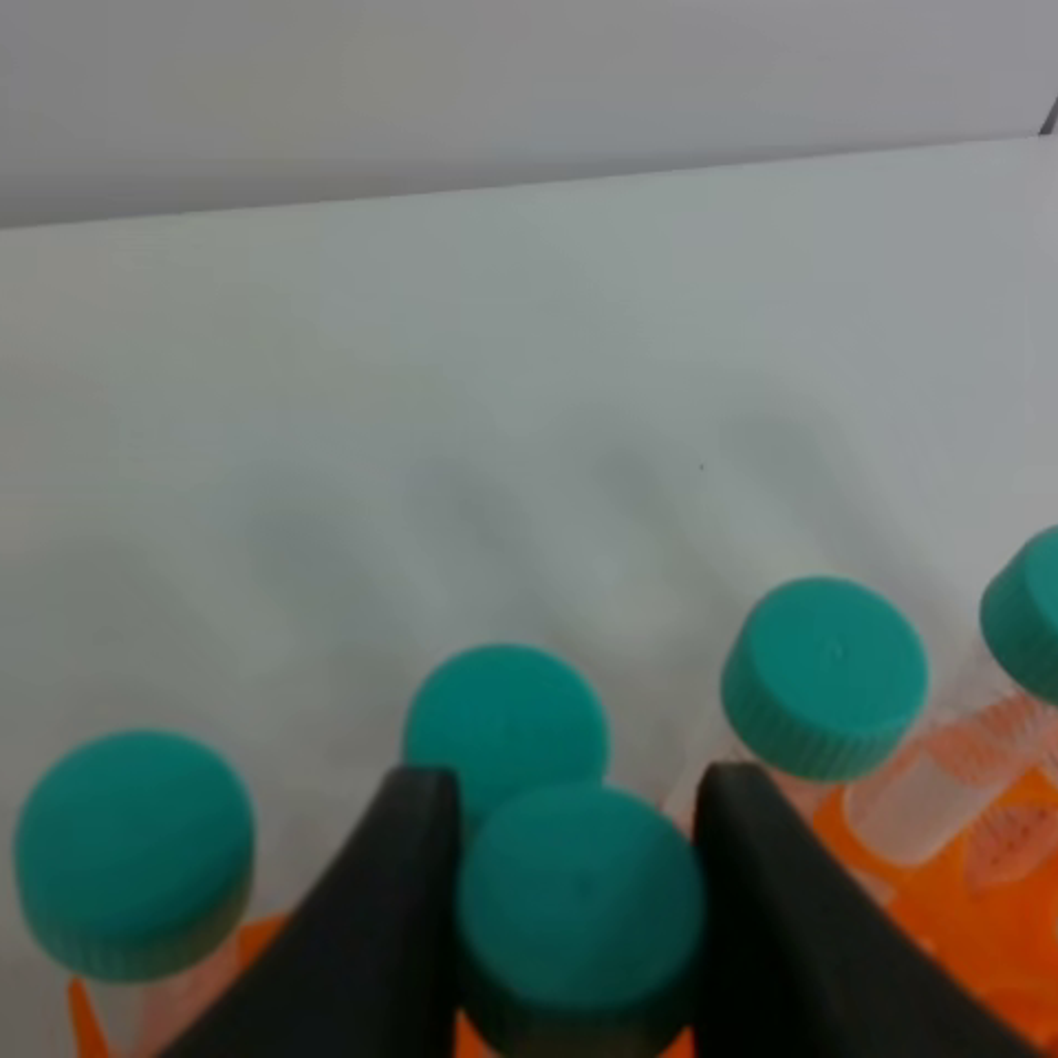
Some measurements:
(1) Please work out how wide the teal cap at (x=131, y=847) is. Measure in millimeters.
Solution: Something like 20 millimeters.
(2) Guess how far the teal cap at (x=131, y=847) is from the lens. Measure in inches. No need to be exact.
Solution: I'd estimate 5 inches.
